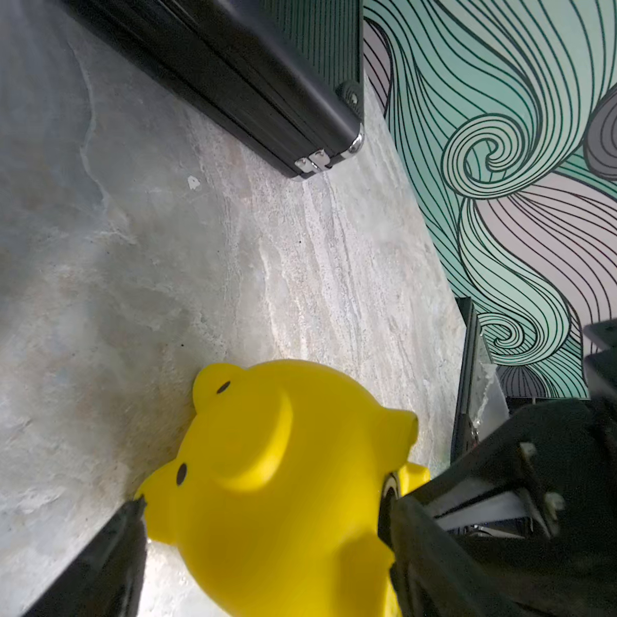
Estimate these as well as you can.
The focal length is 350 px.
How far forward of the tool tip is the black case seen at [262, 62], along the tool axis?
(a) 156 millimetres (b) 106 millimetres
(a)
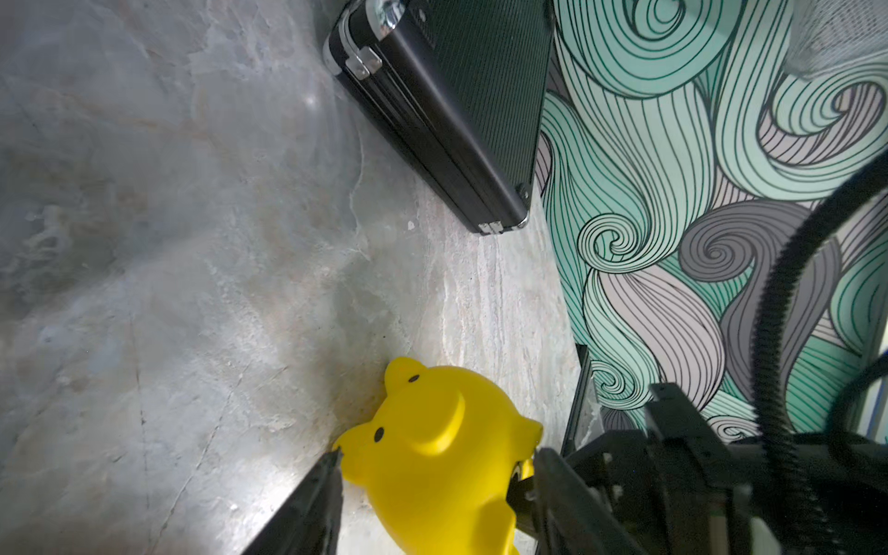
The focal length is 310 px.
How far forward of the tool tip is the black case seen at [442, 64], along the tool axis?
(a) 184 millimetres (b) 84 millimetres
(a)
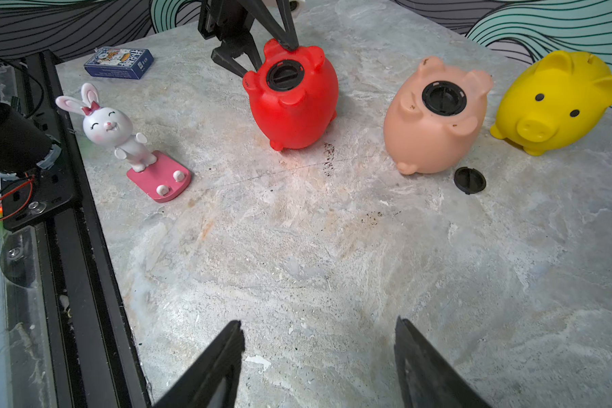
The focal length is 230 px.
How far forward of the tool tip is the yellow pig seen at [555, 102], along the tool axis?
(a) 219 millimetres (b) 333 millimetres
(a)
